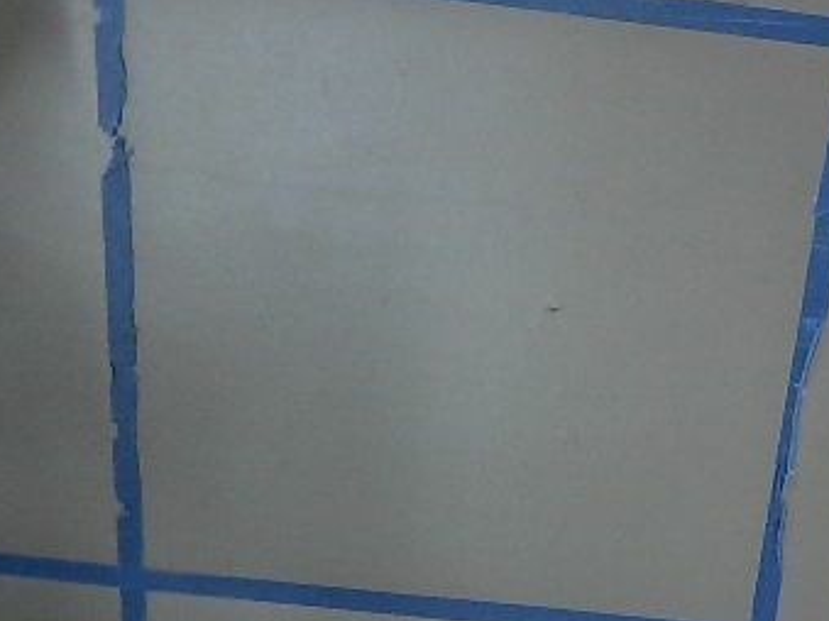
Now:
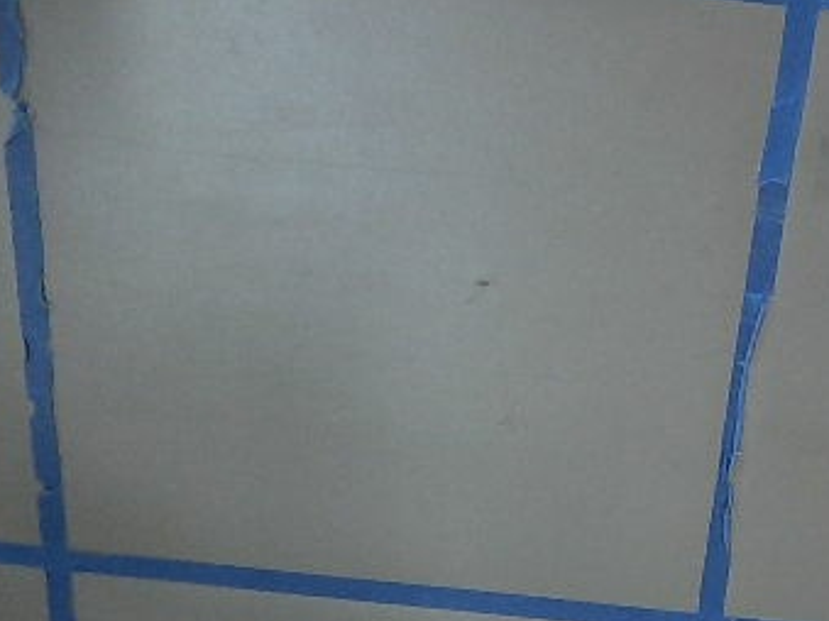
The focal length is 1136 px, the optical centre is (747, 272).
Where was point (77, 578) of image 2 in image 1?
[151, 597]
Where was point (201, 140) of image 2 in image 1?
[289, 175]
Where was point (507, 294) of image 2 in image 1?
[575, 320]
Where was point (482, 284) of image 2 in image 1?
[552, 311]
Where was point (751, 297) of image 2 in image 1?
[807, 321]
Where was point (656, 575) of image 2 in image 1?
[711, 591]
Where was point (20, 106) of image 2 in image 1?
[118, 142]
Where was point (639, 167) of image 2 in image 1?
[703, 199]
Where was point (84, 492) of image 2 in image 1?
[162, 513]
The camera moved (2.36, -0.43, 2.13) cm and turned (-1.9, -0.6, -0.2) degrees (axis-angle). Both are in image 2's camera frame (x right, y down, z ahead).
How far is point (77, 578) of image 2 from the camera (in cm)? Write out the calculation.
Same point in image 1: (151, 597)
Lens distortion: small
With the camera's turn undone = (151, 597) rotated by (1.9, 0.6, 0.2) degrees = (170, 553)
Shift in x = 170 - 77 = 93 px
Pixels from centre = 170 - 747 = -577 px
Depth = (focal length × move right - pixels from centre × move ahead) / shift = (1136 × 2.36 - (-577) × 2.13) / 93 = (2680.96 - (-1229.01)) / 93 = 3909.97 / 93 = 42.0 cm
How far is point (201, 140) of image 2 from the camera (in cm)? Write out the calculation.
Same point in image 1: (289, 175)
Lens distortion: small
With the camera's turn undone = (289, 175) rotated by (1.9, 0.6, 0.2) degrees = (302, 136)
Shift in x = 302 - 201 = 101 px
Pixels from centre = 302 - 747 = -445 px
Depth = (focal length × move right - pixels from centre × move ahead) / shift = (1136 × 2.36 - (-445) × 2.13) / 101 = (2680.96 - (-947.85)) / 101 = 3628.81 / 101 = 35.9 cm
